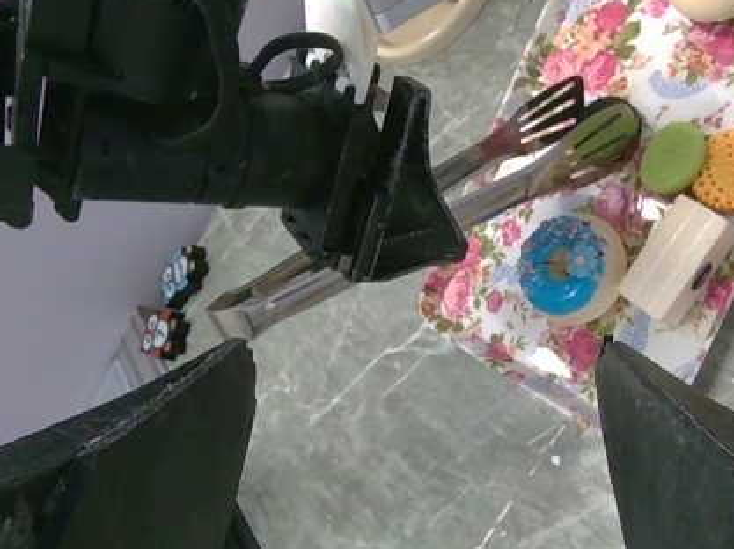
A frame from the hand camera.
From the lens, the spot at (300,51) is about 330 mm away.
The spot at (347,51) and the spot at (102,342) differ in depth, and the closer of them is the spot at (347,51).
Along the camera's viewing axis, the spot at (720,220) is 345 mm out.
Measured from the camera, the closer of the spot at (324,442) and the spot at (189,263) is the spot at (324,442).
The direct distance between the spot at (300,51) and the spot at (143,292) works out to 613 mm.
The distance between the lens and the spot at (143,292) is 879 mm.
